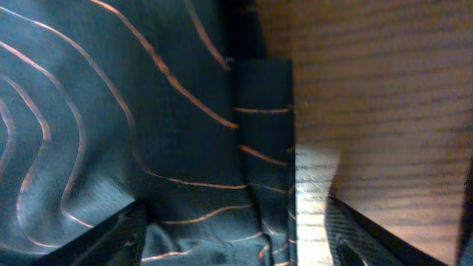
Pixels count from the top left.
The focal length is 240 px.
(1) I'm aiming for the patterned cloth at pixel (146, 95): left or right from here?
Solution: Left, judging by the image.
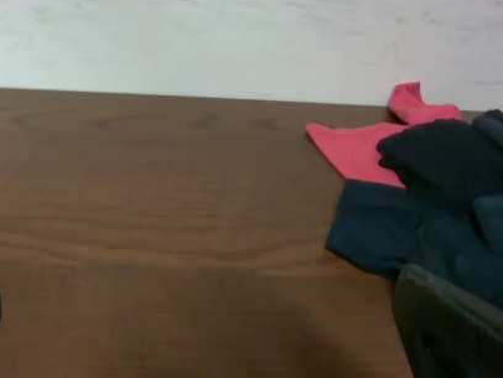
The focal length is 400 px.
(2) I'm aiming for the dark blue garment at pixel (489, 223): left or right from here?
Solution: Right, judging by the image.
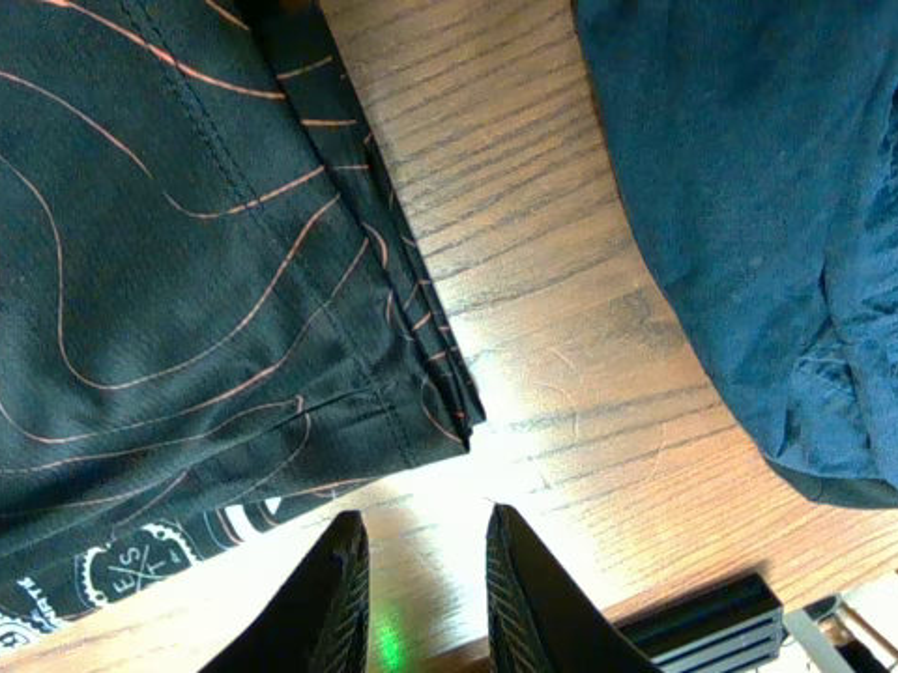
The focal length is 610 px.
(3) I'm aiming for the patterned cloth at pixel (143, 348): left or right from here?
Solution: Left, judging by the image.
